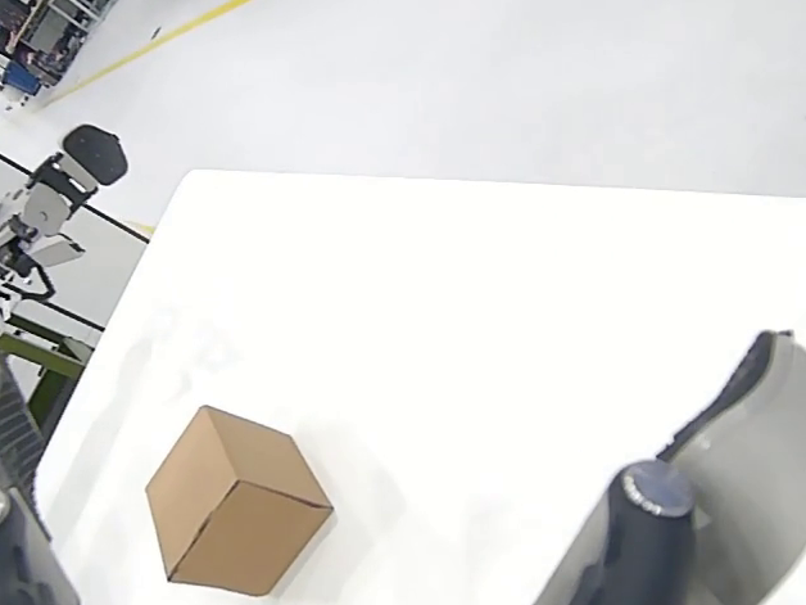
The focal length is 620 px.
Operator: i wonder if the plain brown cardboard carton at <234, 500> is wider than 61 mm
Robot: yes
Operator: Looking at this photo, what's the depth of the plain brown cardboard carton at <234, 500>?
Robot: 36.9 cm
